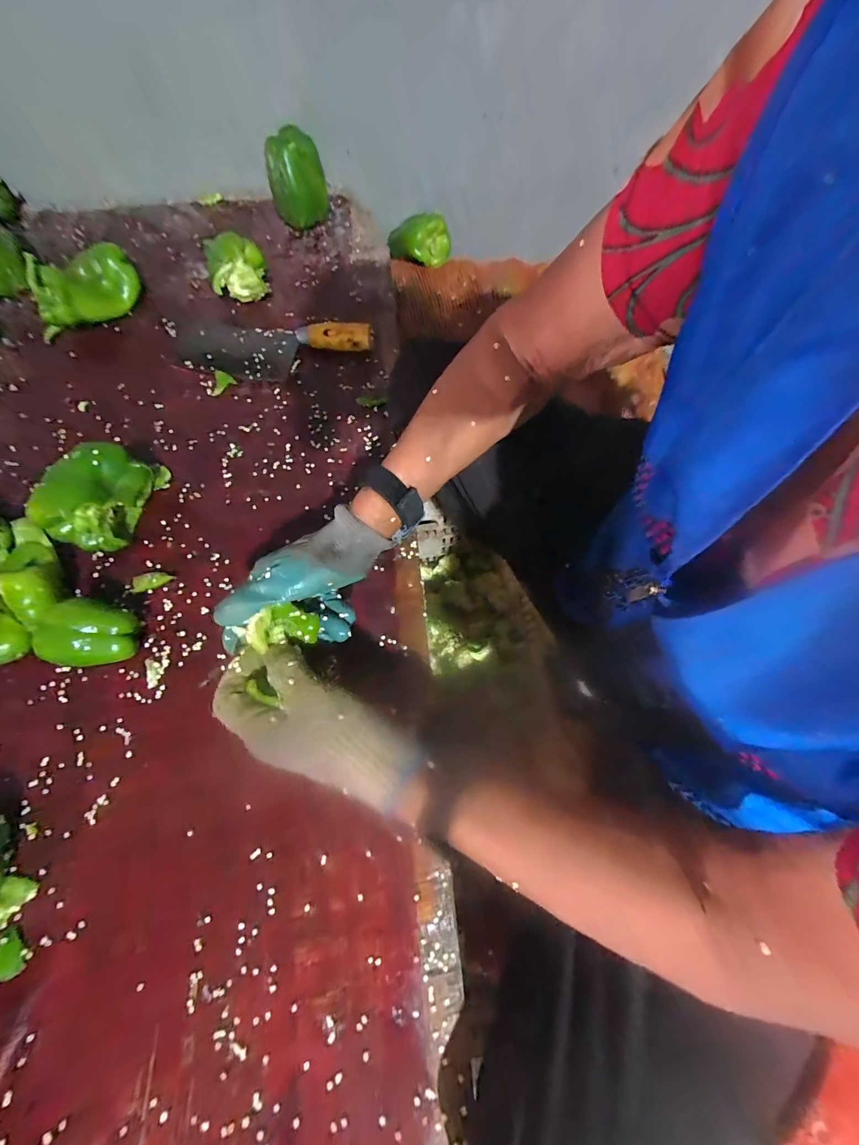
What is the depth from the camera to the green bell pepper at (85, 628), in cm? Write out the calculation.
Edges: (29, 628), (139, 634)
Physical size parallel to the image plane ≈ 10.6 cm
Size in the image = √((139 - 29)² + (634 - 628)²) = 110 px
Focal length ≈ 380 px
Distance = focal length · physical size / size in the image = 380 · 10.6 / 110 = 36.6 cm
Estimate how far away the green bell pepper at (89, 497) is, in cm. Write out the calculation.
Edges: (120, 445), (56, 541)
Physical size parallel to the image plane ≈ 12.4 cm
Size in the image = √((120 - 56)² + (541 - 445)²) = 115 px
Distance = focal length · physical size / size in the image = 380 · 12.4 / 115 = 41.0 cm
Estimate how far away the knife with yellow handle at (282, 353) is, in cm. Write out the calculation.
Edges: (177, 349), (373, 346)
Physical size parallel to the image plane ≈ 25.9 cm
Size in the image = √((373 - 177)² + (349 - 346)²) = 196 px
Distance = focal length · physical size / size in the image = 380 · 25.9 / 196 = 50.2 cm
